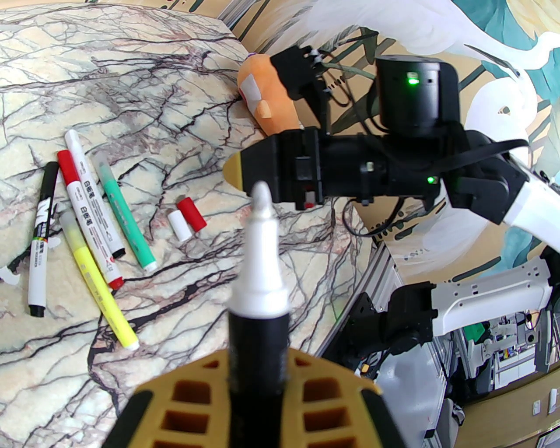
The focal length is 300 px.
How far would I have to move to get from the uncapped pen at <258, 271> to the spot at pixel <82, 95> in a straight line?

Somewhere around 0.349 m.

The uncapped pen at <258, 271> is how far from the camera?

Depth: 0.059 m.

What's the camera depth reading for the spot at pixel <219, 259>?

0.328 m or so.

